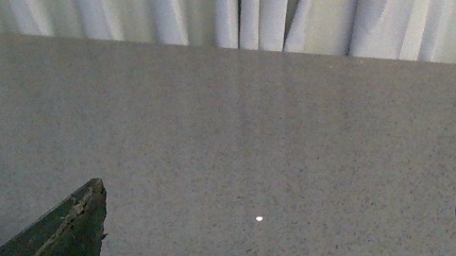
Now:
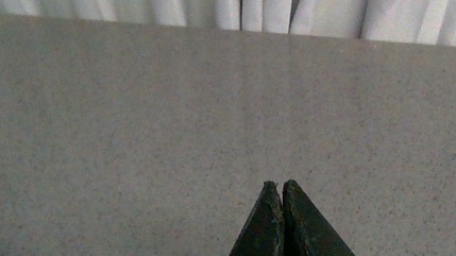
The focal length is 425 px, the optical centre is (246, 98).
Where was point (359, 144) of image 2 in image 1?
[346, 147]
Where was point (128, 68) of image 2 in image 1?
[135, 82]
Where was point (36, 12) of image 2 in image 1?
[50, 33]
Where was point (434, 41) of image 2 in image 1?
[414, 58]
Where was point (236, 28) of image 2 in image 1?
[234, 46]
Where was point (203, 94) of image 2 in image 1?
[205, 104]
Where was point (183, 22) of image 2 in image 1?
[186, 42]
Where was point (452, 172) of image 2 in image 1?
[427, 170]
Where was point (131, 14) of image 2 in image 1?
[137, 34]
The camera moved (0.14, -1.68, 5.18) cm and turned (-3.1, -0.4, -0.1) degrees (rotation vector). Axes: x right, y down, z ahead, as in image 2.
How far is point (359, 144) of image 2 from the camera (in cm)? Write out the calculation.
Match in image 1: (346, 147)
Lens distortion: small
With the camera's turn undone = (346, 147) rotated by (3.1, 0.4, 0.1) degrees = (349, 124)
Shift in y = 124 - 144 = -20 px
Pixels from centre = 124 - 98 = 26 px
Depth = (focal length * move down - pixels from centre * move ahead) / shift = (425 * (-1.68) - 26 * 5.18) / (-20) = (-714 - 134.68) / (-20) = -848.68 / (-20) = 42.4 cm
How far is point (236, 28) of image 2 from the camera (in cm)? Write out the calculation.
Match in image 1: (234, 46)
Lens distortion: small
With the camera's turn undone = (234, 46) rotated by (3.1, 0.4, 0.1) degrees = (237, 22)
Shift in y = 22 - 28 = -6 px, too small to triangulate
Estimated depth ≈ 64.7 cm
